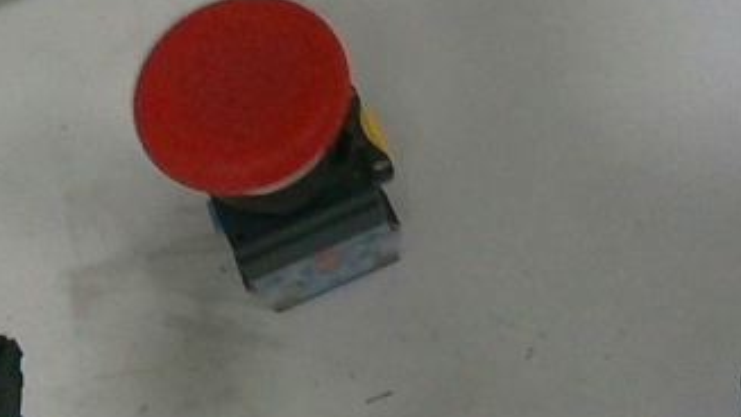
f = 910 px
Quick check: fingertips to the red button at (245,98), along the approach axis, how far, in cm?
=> about 6.1 cm
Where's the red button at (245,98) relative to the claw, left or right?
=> left
